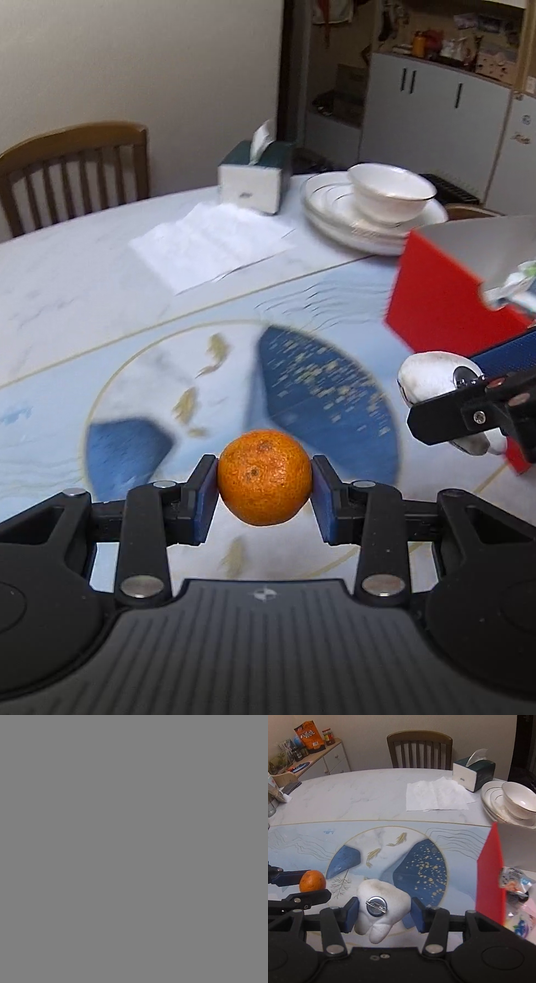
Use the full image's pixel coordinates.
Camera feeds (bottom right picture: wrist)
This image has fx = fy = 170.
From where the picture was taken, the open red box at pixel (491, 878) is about 21.0 centimeters away.
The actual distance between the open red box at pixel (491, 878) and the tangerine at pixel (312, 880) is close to 22.7 centimeters.
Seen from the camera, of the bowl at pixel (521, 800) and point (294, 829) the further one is point (294, 829).
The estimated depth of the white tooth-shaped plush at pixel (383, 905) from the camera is 12.3 centimeters.
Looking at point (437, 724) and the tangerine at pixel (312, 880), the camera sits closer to the tangerine at pixel (312, 880).
